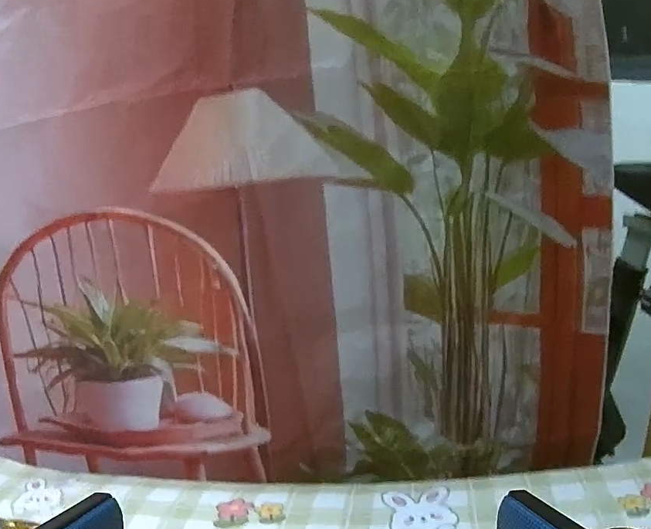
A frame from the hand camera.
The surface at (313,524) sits 542 mm from the camera.
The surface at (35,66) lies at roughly 695 mm from the camera.
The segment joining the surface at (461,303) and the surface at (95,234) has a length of 501 mm.
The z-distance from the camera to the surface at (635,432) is 1040 mm.
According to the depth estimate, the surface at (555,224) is 719 mm from the camera.
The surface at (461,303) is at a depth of 749 mm.
